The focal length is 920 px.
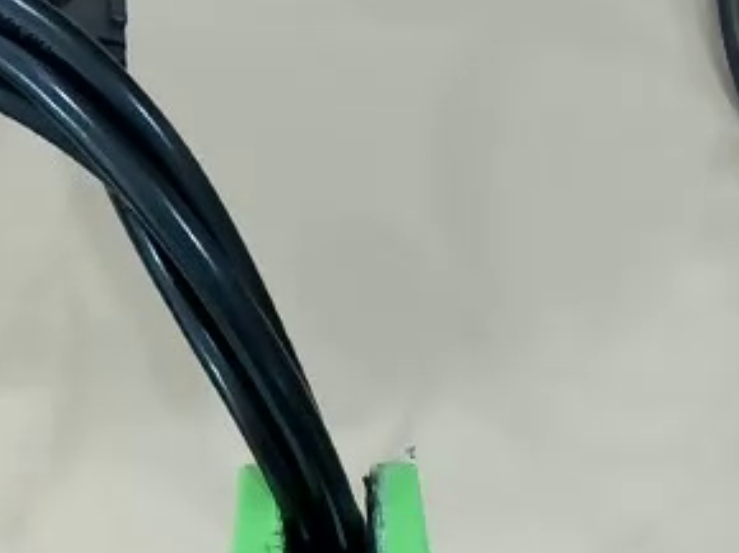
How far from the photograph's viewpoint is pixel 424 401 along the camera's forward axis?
0.271 m

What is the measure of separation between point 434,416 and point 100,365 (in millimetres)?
100

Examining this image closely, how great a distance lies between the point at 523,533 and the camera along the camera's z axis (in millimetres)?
279

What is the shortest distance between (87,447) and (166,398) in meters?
0.030

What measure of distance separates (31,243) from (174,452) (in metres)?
0.075

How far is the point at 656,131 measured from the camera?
0.868ft

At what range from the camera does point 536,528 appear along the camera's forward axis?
0.917ft

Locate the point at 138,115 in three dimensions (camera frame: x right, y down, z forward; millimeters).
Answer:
(-32, -22, 124)

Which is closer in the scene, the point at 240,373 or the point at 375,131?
the point at 240,373

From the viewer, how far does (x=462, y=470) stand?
0.275 m

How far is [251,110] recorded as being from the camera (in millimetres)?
257

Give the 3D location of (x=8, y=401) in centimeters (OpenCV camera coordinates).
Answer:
(-10.9, 3.8, 26.4)

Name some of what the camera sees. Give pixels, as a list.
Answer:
- held cable [189,268]

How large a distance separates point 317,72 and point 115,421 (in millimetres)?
118

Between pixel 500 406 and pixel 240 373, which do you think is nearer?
pixel 240 373

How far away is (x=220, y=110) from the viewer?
25.7 cm

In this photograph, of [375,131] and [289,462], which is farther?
[375,131]

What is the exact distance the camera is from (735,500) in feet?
0.927
